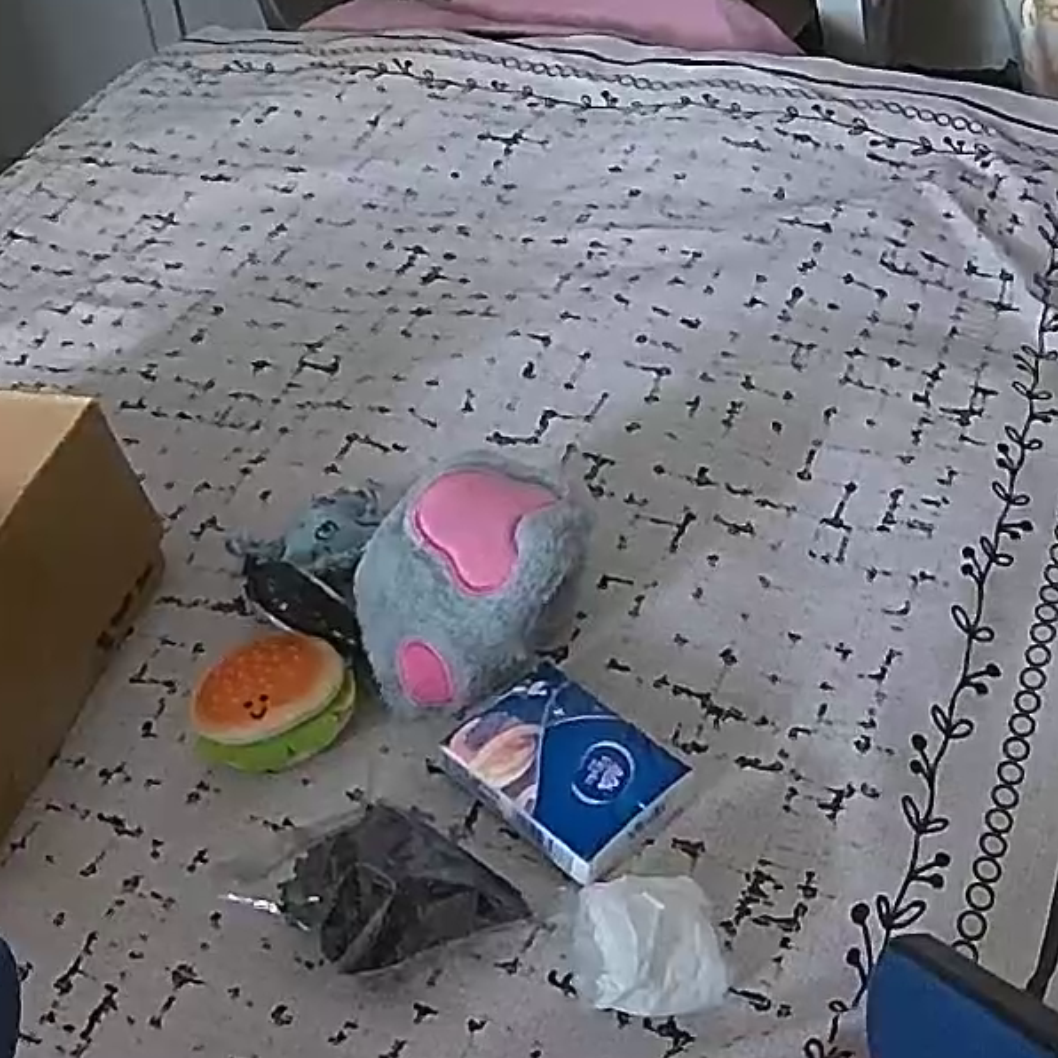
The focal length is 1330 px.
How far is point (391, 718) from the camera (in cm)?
49.0
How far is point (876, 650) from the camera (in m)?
0.484
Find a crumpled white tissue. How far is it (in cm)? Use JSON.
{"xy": [645, 947], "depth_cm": 38.3}
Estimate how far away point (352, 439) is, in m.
0.607
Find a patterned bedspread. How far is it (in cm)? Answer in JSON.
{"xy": [579, 251], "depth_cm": 69.4}
